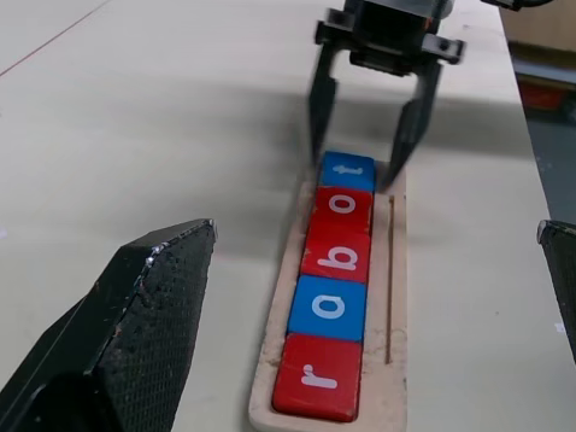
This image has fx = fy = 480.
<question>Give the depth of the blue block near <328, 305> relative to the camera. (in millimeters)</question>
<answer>Roughly 221 mm from the viewpoint.</answer>
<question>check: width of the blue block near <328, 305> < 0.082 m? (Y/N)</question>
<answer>Y</answer>
